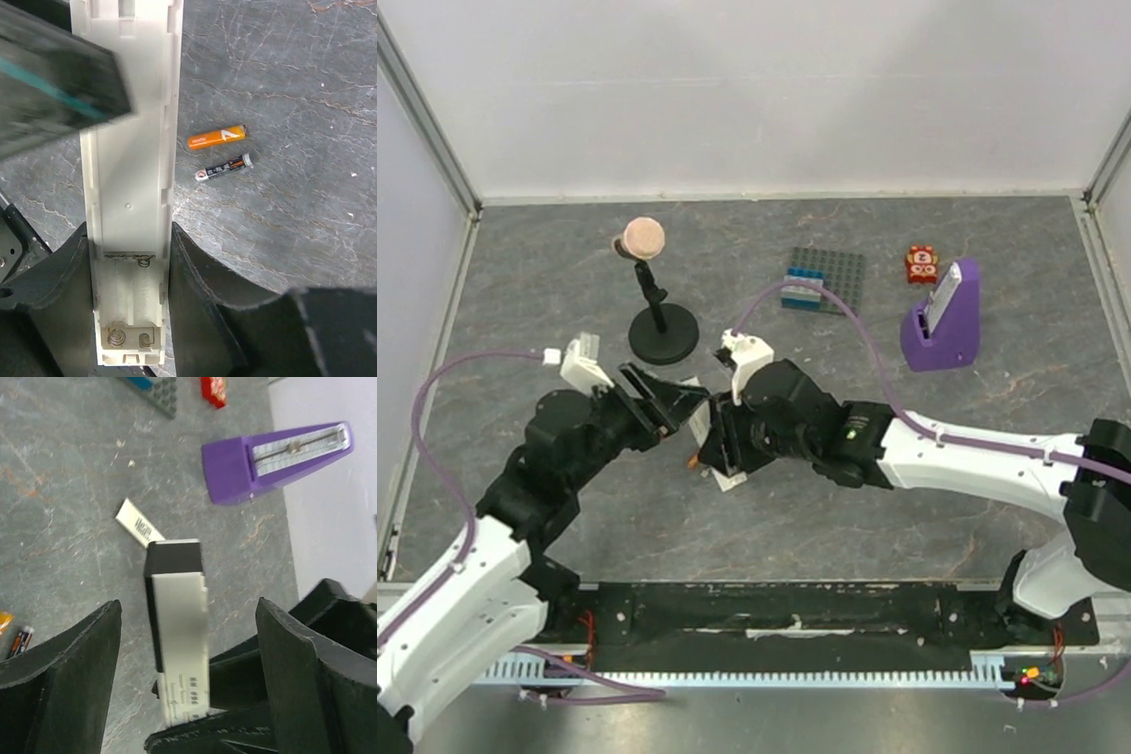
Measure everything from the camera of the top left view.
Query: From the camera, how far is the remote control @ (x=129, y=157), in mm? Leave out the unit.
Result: 100
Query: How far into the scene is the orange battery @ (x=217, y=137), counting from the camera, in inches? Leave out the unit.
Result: 10.2
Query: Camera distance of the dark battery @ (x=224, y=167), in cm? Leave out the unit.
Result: 25.6
